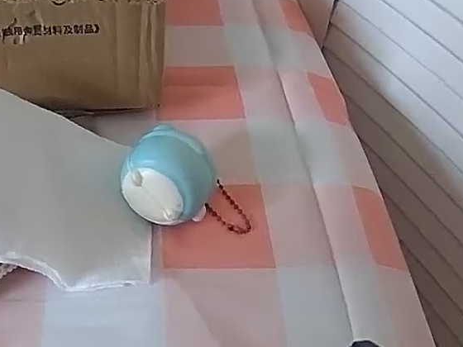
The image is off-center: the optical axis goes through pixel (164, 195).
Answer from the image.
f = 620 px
where is the small blue plush toy relative to the camera? answer as x, y, z in centimetres, using x forward, y left, z up.
Answer:
(28.6, -0.9, 1.1)
